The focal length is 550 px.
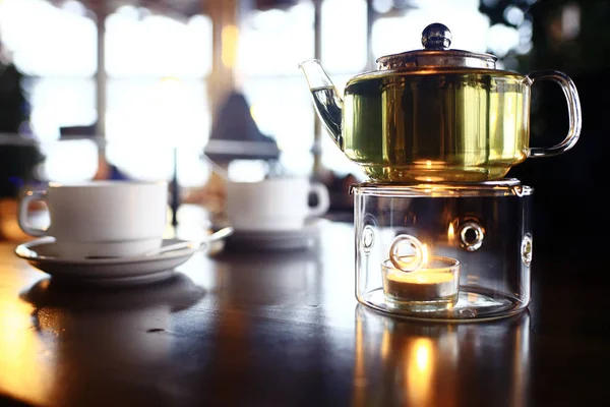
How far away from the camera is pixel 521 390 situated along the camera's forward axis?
0.80ft

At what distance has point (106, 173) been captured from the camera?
4020 mm

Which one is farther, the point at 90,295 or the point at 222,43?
the point at 222,43

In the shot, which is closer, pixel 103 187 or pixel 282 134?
pixel 103 187

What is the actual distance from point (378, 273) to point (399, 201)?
3.0 inches

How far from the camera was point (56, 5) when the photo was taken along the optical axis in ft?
17.9

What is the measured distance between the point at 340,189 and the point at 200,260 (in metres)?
3.10

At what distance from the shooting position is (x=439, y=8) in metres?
4.94

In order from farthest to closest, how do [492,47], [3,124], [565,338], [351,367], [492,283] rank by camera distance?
[3,124] > [492,47] > [492,283] > [565,338] > [351,367]

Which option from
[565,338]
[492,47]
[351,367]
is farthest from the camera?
[492,47]

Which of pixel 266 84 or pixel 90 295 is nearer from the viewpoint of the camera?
pixel 90 295

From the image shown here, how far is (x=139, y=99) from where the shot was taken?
5.93 m

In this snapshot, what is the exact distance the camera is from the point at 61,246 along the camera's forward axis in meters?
0.49

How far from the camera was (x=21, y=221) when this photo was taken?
537 millimetres

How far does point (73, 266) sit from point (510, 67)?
123cm

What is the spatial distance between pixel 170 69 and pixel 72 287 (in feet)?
18.5

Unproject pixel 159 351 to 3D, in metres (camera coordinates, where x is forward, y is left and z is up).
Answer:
(0.30, 0.08, -0.08)

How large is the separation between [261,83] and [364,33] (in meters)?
1.16

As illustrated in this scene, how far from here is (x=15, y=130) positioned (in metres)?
4.79

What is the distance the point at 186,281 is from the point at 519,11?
3.66 ft

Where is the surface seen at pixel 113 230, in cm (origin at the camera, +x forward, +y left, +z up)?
(48, 17, -2)

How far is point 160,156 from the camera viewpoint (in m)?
5.52

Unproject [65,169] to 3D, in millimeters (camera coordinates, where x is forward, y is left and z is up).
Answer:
(5637, 2463, 350)
